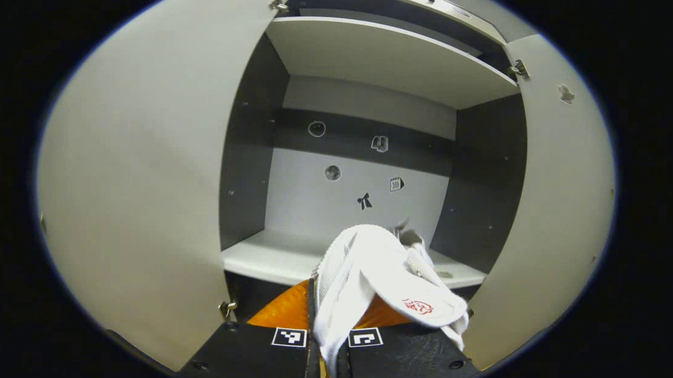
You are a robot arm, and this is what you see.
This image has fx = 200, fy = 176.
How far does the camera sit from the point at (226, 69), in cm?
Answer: 18.2cm
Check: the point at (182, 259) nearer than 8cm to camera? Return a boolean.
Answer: False
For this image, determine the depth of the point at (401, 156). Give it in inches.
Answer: 19.7in
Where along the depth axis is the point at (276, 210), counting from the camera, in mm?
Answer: 516mm
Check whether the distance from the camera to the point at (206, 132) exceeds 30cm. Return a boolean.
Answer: False
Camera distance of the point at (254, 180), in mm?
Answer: 397mm
